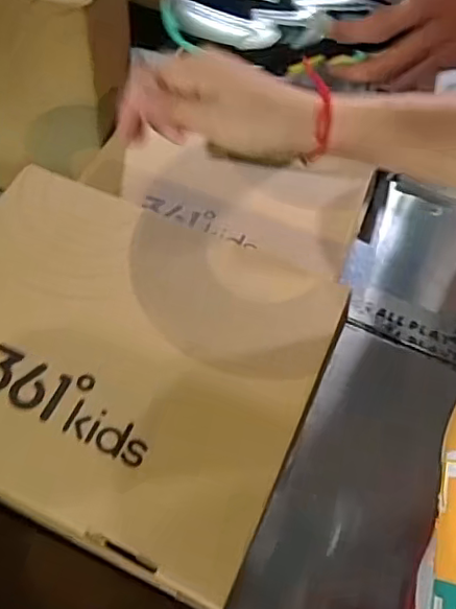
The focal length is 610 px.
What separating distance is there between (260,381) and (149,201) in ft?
0.98

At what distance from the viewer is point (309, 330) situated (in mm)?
448

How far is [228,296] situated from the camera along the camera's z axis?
466 millimetres

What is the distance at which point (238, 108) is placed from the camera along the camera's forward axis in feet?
1.13

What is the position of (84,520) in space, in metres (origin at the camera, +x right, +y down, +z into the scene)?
(-0.089, 0.133, 0.381)

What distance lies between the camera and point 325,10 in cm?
47.6

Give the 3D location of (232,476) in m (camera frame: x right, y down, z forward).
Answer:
(0.002, 0.108, 0.394)

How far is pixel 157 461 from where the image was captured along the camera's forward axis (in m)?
0.40

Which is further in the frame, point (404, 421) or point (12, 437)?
point (404, 421)

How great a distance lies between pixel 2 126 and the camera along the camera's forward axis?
2.323ft

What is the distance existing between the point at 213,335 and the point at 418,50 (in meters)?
0.27

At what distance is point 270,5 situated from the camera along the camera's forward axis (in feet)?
1.58

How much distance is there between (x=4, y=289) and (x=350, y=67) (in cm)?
33.4

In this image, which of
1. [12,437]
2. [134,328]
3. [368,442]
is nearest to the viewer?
[12,437]

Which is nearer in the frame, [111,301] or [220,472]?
[220,472]

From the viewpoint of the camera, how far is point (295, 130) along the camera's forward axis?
353 millimetres

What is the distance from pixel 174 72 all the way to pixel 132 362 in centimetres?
19.9

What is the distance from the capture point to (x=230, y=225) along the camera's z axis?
63.8cm

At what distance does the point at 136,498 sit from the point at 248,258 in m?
0.20

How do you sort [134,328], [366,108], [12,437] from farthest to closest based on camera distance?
1. [134,328]
2. [12,437]
3. [366,108]

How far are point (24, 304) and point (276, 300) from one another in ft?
0.62

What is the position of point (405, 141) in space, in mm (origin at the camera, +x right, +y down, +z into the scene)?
(108, -100, 374)
